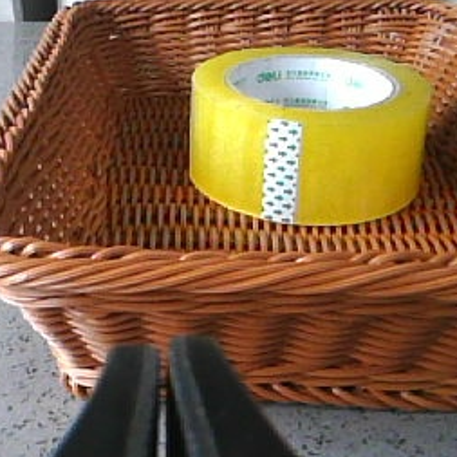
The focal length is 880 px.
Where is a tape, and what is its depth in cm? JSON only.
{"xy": [307, 136], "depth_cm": 37.2}
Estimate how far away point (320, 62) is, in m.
0.450
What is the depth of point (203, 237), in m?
0.389
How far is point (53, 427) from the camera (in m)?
0.291
